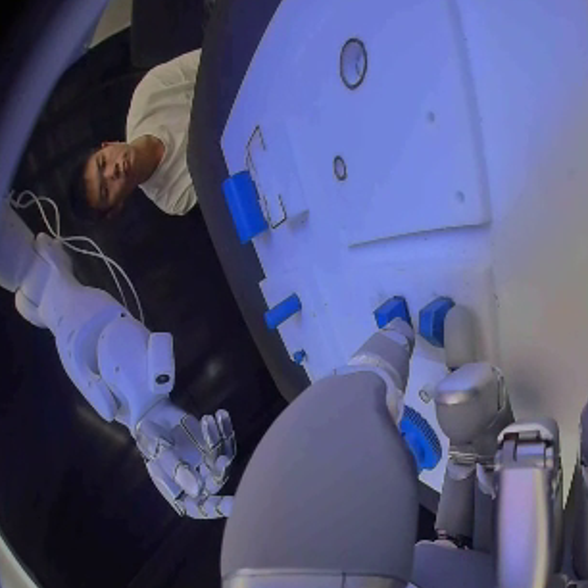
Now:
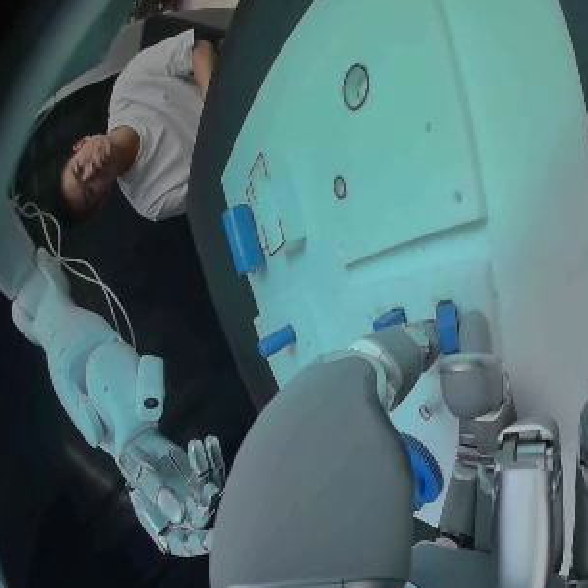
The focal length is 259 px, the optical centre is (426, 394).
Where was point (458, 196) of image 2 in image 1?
[460, 196]
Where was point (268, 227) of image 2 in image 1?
[269, 200]
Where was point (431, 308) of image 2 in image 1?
[431, 301]
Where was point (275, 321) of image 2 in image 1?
[281, 289]
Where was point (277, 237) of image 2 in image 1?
[279, 212]
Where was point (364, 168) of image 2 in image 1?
[364, 151]
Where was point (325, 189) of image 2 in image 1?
[325, 167]
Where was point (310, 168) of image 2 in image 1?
[309, 143]
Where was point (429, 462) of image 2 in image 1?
[429, 435]
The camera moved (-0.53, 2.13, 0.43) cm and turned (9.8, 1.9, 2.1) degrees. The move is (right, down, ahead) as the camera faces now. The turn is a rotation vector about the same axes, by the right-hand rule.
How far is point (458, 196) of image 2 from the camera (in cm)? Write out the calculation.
Match in image 1: (460, 196)
Lens distortion: too large to triangulate
Estimated depth ≈ 10.6 cm
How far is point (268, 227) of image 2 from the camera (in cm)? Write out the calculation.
Match in image 1: (269, 200)
Lens distortion: too large to triangulate
Estimated depth ≈ 18.3 cm
